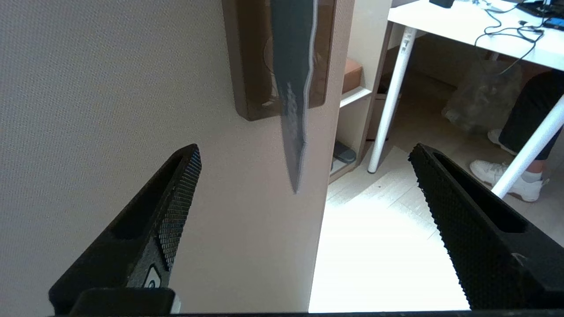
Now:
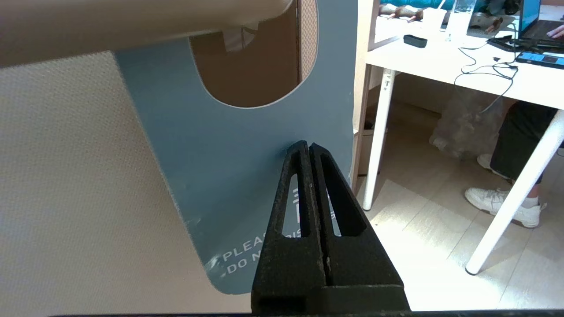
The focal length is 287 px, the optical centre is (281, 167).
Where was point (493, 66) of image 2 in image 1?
[518, 29]
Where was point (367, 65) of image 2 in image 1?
[389, 22]
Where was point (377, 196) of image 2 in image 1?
[383, 160]
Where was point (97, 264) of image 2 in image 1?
[157, 119]
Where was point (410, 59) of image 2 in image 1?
[434, 19]
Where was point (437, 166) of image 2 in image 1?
[446, 137]
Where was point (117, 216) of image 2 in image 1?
[177, 76]
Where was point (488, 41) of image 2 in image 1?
[517, 5]
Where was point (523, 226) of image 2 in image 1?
[522, 200]
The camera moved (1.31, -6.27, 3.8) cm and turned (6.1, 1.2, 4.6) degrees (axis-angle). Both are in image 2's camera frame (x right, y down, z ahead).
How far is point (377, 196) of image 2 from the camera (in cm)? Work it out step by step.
Same point in image 1: (383, 160)
Lens distortion: small
With the camera's turn undone = (383, 160) rotated by (-6.1, -1.2, -4.6) degrees = (377, 183)
Disparity in y = 183 - 196 = -13 px
Pixels from centre = 183 - 167 = 16 px
Depth = (focal length · move down - pixels from centre · move ahead) / disparity = (287 · (-6.27) - 16 · 3.8) / (-13) = (-1799.49 - 60.8) / (-13) = -1860.29 / (-13) = 143.1 cm
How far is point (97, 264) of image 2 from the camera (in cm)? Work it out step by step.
Same point in image 1: (157, 119)
Lens distortion: small
With the camera's turn undone = (157, 119) rotated by (-6.1, -1.2, -4.6) degrees = (149, 160)
Disparity in y = 160 - 264 = -104 px
Pixels from centre = 160 - 167 = -7 px
Depth = (focal length · move down - pixels from centre · move ahead) / disparity = (287 · (-6.27) - (-7) · 3.8) / (-104) = (-1799.49 - (-26.6)) / (-104) = -1772.89 / (-104) = 17.0 cm
